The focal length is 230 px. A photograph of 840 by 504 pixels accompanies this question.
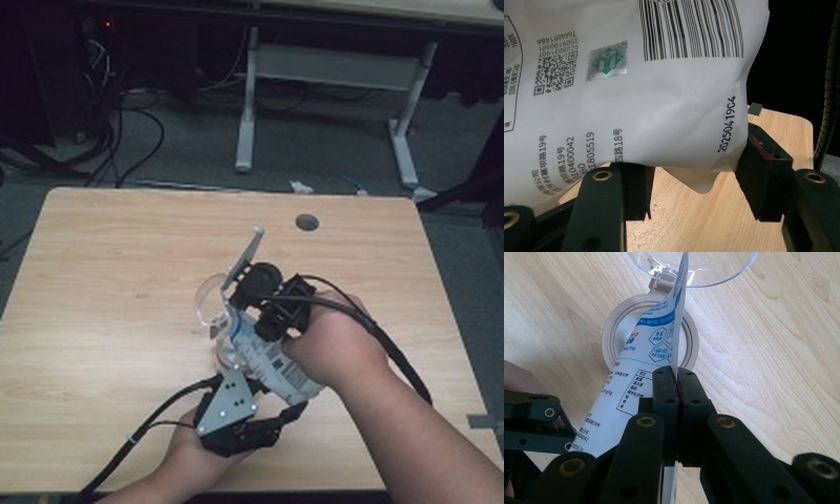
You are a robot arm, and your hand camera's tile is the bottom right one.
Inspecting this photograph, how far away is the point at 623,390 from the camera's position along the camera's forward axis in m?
0.122

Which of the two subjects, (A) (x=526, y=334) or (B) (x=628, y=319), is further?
(A) (x=526, y=334)

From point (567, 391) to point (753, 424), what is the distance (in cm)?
23.8

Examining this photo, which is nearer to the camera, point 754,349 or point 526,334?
point 526,334

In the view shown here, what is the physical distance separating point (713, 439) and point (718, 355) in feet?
0.768

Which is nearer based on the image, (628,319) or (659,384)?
(659,384)

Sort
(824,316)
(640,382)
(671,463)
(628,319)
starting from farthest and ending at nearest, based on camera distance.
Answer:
(824,316) → (628,319) → (640,382) → (671,463)

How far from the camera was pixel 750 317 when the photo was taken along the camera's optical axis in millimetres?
301

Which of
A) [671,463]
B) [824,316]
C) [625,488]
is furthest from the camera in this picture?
[824,316]

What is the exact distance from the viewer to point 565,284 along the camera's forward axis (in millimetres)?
247

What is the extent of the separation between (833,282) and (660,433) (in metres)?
0.369

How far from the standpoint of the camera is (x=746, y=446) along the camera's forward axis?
63 mm

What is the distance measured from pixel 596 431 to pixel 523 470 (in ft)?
0.714

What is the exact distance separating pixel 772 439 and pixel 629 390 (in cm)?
26.2

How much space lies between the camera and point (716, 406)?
296 millimetres

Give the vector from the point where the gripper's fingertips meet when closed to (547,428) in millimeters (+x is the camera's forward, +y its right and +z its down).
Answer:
(11, -70, 22)

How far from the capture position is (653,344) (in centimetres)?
14.1

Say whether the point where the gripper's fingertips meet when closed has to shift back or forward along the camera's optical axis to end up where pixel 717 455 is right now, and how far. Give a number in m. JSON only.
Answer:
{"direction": "back", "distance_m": 0.047}

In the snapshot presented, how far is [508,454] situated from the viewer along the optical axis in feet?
0.820

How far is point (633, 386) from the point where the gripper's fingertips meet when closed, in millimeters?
23

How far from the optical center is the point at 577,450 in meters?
0.107

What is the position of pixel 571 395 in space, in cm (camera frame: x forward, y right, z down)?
(25.5, -11.6, 2.0)

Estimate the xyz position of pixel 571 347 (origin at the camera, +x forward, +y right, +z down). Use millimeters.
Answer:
(252, -115, -35)

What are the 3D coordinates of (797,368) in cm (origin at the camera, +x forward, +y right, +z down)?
(32.1, 16.8, -1.3)

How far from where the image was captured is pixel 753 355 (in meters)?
0.305

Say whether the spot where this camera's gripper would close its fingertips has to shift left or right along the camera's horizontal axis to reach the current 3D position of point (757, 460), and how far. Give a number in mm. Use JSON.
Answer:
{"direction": "right", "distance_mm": 22}

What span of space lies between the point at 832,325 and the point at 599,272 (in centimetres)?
31.5
